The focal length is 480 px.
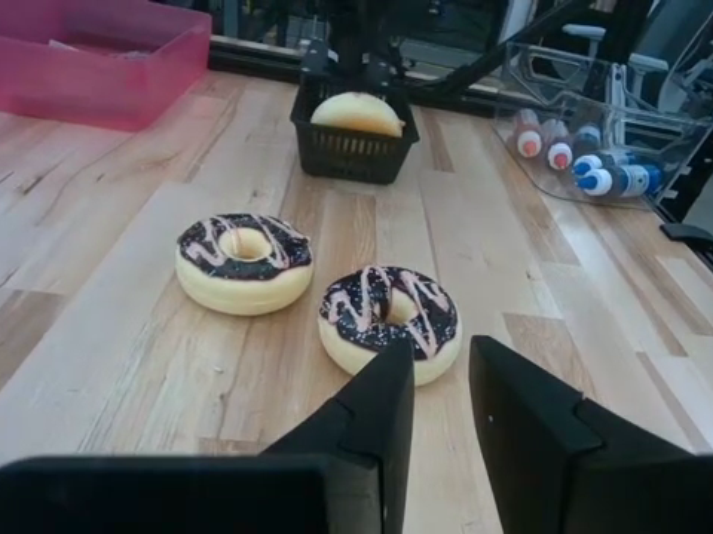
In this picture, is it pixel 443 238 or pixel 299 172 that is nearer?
pixel 443 238

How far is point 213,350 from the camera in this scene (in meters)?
0.269

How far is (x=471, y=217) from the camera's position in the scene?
1.439 ft

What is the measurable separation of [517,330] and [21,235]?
33.0cm

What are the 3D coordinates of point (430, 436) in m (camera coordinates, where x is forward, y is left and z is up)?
(0.240, -0.037, -0.086)

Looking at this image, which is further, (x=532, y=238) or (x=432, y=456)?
(x=532, y=238)

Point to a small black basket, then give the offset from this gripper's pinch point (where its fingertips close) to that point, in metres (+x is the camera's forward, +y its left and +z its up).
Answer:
[355,149], offset (0.323, 0.020, 0.125)

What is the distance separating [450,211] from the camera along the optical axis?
441 mm

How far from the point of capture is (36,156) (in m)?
0.413

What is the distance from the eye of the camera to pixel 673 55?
2185mm

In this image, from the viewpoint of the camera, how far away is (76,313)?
27.9cm

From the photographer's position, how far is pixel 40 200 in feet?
1.191

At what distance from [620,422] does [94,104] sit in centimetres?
51.1

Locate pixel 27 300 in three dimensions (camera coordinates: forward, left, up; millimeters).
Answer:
(282, 181, -19)

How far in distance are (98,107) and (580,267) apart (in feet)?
1.489

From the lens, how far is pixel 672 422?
0.265 m

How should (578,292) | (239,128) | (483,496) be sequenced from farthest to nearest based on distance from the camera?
1. (239,128)
2. (578,292)
3. (483,496)

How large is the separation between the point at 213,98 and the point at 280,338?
0.403 m
